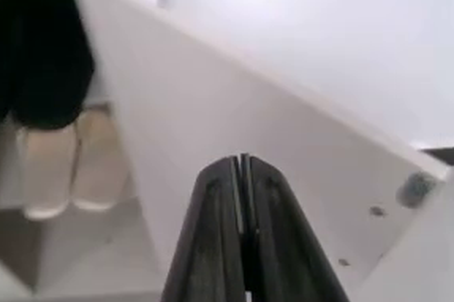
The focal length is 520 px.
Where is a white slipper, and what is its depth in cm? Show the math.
Pixel: (45, 147)
Opposite edges: (23, 175), (72, 171)
Size in the image = sqrt((72 - 23)^2 + (175 - 171)^2) = 49 px
Actual size: about 8.4 cm
Distance = focal length * actual size / size in the image = 520 * 8.4 / 49 = 89.1 cm
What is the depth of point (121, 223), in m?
1.10
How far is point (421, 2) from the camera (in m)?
0.81
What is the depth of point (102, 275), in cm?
106.5
